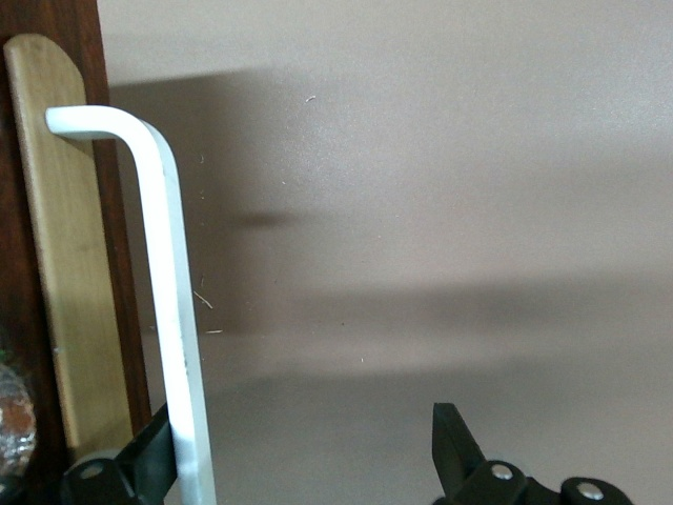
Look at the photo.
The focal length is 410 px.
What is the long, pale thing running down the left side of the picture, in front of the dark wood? It is a light wooden strip with a rounded top, with a bent white bar coming out from it.
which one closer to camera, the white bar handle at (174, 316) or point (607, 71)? white bar handle at (174, 316)
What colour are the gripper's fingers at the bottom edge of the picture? Black
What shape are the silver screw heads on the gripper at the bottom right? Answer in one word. Round
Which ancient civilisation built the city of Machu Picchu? The Inca built Machu Picchu in the Andes of present-day Peru.
